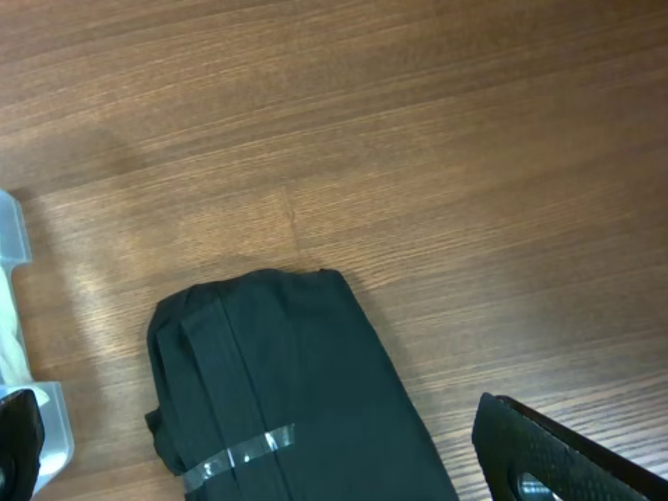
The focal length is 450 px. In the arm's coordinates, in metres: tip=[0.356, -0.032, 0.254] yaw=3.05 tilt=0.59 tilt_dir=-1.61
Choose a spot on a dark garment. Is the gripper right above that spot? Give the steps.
Dark garment: pixel (267, 355)
Where the gripper would land: (281, 350)
Gap right in the picture ≈ -0.010 m
Gap up in the picture ≈ -0.003 m
Picture right, in the arm's axes = (cos(yaw), sin(yaw)) = (cos(3.05), sin(3.05)) = (-0.996, 0.091)
Picture up, in the arm's axes = (-sin(yaw), cos(yaw)) = (-0.091, -0.996)
Move = gap right × picture right + gap up × picture up = -0.010 × (-0.996, 0.091) + (-0.003) × (-0.091, -0.996) = (0.010, 0.002) m
Target = tip + move = (0.356, -0.032) + (0.010, 0.002) = (0.366, -0.030) m
Distance to move = √(0.010² + 0.002²) = 0.010 m
Lined up (within 0.02 m)? 0.010 < 0.02, so yes
